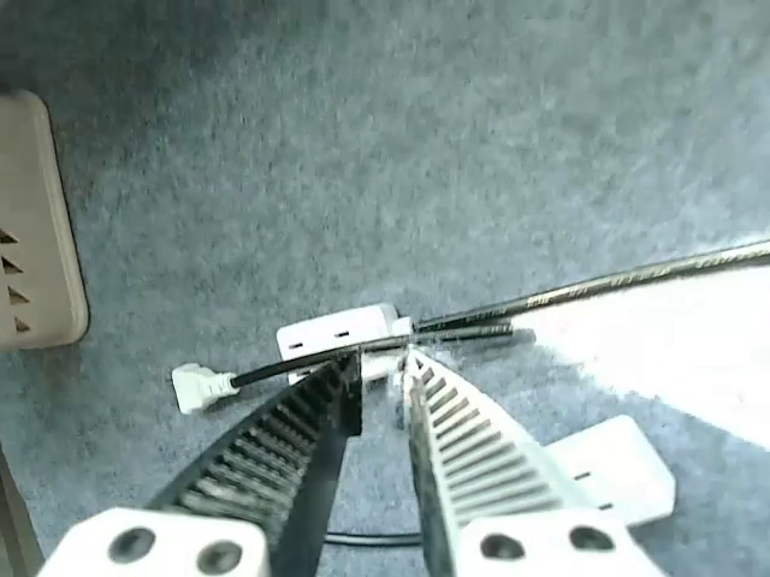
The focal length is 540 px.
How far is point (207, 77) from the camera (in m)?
0.242
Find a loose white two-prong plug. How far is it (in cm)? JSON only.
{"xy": [194, 387], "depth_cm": 24.9}
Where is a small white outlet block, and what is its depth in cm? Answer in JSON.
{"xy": [339, 333], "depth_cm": 21.2}
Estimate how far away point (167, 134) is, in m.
0.256
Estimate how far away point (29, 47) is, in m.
0.285
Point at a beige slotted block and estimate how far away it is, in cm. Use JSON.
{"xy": [36, 230], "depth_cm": 28.0}
